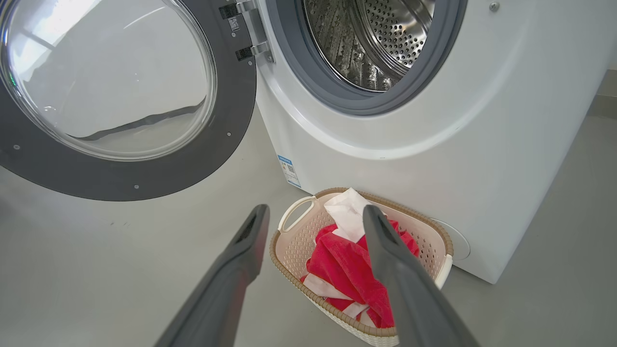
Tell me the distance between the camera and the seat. Seat not visible.
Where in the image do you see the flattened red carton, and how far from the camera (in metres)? Not in view.
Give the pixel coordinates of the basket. (294,246)
